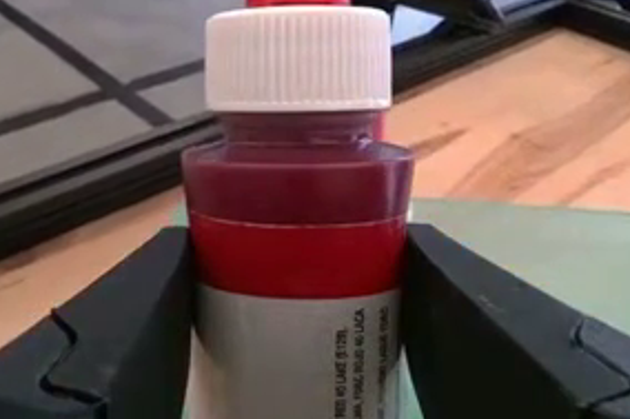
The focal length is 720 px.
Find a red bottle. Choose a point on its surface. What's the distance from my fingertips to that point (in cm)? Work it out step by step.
Where the fingertips would meet: at (302, 262), depth ≈ 11.0 cm
Red bottle: at (298, 187), depth ≈ 9.0 cm
Ahead = object depth - fingertip depth = 9.0 - 11.0 = -2.0 cm
Right of the fingertips ≈ -0.2 cm
Down from the fingertips ≈ -1.3 cm
Distance = √(ahead² + right² + down²) = √((-2.0)² + (-0.2)² + (-1.3)²) = 2.4 cm
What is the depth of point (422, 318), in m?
0.092
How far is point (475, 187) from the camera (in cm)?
33.1
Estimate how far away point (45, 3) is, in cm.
259.4
